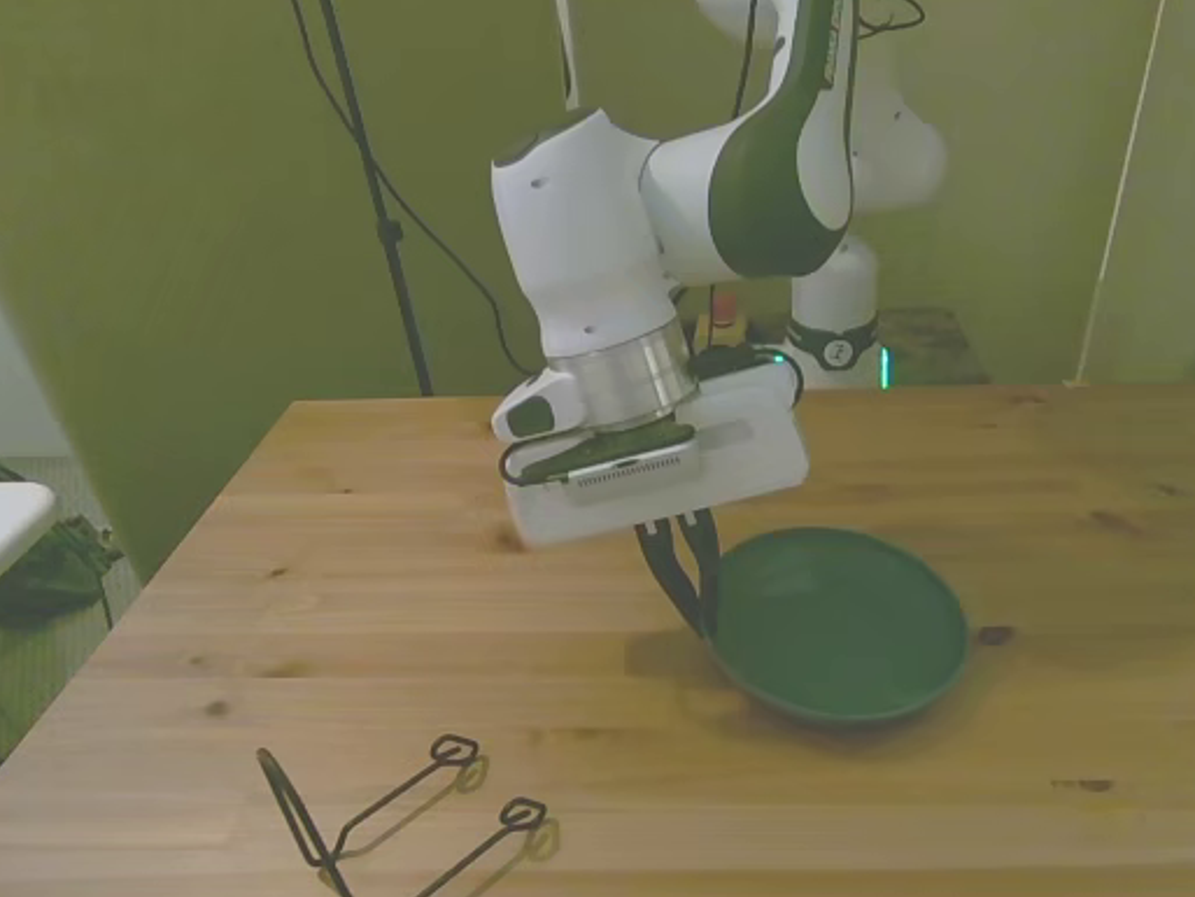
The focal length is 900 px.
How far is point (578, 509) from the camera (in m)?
0.596
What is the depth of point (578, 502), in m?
0.594
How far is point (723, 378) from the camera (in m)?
0.571
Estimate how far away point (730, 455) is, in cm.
57.5
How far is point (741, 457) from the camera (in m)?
0.575
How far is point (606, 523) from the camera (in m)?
0.599
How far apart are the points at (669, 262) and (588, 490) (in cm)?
15.6
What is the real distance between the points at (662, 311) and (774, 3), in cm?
23.0
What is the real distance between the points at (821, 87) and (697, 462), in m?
0.239
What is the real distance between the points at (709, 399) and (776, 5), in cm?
26.6
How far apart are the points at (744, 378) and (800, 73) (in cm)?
18.4
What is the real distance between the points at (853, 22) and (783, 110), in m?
0.128
